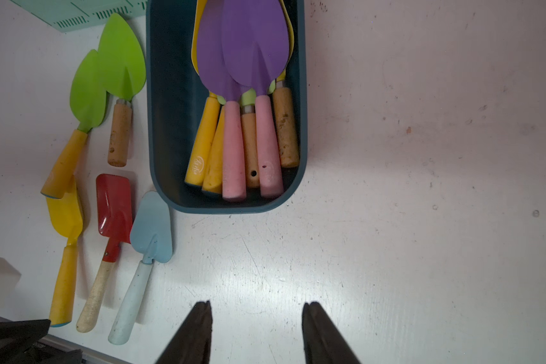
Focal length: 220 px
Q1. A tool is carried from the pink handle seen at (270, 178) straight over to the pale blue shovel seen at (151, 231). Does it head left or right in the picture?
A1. left

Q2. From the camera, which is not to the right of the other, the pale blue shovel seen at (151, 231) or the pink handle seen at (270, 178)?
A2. the pale blue shovel

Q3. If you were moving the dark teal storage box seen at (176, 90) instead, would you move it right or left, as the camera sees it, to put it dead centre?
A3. right

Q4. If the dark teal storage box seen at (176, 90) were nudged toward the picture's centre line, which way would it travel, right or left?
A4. right

